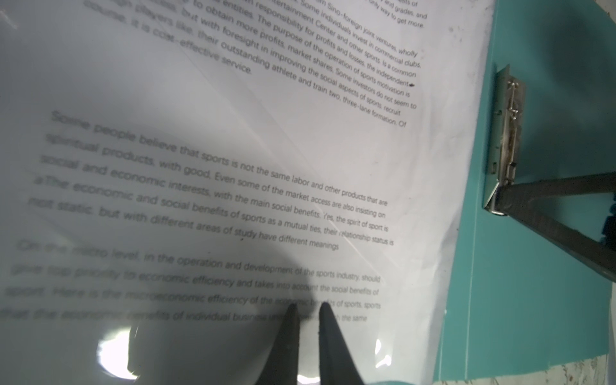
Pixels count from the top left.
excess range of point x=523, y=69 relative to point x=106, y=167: 4 in.
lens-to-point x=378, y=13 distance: 5 in.
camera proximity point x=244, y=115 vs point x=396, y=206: Point x=244, y=115.
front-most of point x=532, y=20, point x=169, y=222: Point x=169, y=222.
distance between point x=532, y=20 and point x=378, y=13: 6 in.
